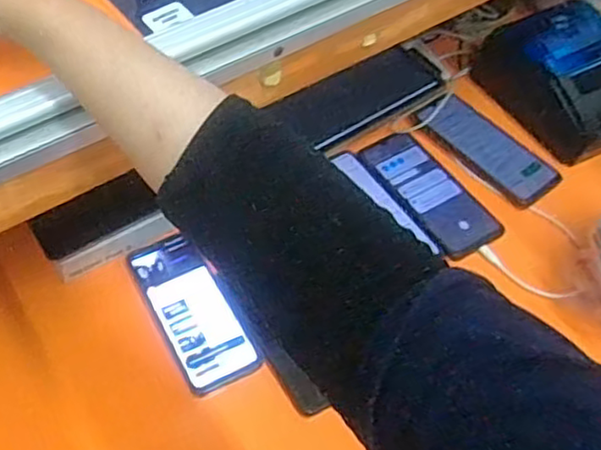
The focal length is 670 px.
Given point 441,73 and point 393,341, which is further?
point 441,73

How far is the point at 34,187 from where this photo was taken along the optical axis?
0.399 metres

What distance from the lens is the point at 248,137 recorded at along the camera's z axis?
1.233 ft

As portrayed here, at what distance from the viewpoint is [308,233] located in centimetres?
37.6

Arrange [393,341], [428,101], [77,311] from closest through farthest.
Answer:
[393,341] < [77,311] < [428,101]

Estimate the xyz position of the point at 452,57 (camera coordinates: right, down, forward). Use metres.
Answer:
(0.211, -0.246, 1.024)

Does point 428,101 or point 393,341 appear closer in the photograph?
point 393,341

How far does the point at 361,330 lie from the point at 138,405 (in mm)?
384

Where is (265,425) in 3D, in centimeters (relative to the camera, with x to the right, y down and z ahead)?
(-3.9, 18.8, 67.4)

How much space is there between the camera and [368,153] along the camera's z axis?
35.18 inches

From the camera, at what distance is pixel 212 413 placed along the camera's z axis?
0.678m

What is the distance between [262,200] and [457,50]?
0.732m

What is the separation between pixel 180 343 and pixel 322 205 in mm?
384

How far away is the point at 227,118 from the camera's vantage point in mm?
376

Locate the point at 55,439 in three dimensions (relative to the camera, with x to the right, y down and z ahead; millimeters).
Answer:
(-240, 210, 648)

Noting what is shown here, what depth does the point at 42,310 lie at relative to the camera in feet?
2.293

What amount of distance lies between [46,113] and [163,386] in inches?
15.20

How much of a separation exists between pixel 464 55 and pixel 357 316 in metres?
0.748

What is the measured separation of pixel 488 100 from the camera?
3.169 ft

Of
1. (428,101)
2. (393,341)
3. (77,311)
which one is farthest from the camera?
(428,101)

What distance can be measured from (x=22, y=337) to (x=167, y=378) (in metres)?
0.159

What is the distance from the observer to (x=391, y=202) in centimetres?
83.9
